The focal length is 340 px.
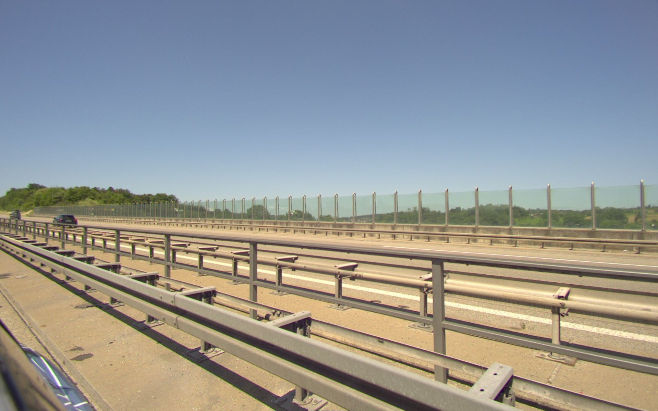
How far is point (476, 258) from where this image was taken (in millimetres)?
13852

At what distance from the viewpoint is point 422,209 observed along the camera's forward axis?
25040 millimetres

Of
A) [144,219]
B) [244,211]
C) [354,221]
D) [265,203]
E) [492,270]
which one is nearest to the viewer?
[492,270]

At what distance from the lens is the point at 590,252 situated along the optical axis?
1719 centimetres

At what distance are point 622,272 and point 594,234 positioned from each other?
9545mm

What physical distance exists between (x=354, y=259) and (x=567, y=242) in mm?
12749

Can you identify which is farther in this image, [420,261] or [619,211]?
[619,211]

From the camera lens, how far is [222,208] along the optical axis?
138 ft

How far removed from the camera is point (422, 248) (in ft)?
63.7

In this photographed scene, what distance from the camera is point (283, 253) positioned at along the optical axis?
562 inches

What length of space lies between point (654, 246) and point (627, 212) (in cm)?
216

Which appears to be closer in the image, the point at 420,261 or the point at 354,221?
the point at 420,261

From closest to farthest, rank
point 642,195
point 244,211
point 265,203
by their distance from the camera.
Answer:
point 642,195 → point 265,203 → point 244,211

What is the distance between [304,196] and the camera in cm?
3291

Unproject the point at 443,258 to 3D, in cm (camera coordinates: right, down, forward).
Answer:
(477, 210, 1360)

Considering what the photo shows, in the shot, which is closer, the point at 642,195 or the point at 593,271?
the point at 593,271

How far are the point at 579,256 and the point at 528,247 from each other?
3.46 m

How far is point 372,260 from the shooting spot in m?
12.4

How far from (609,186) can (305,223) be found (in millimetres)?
22413

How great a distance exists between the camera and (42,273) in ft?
25.7

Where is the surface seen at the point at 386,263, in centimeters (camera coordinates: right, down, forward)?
(208, 194, 1147)

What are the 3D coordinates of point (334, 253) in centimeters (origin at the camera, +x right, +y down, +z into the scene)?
(47, 211, 1516)

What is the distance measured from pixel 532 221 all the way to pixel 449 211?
5.03 meters
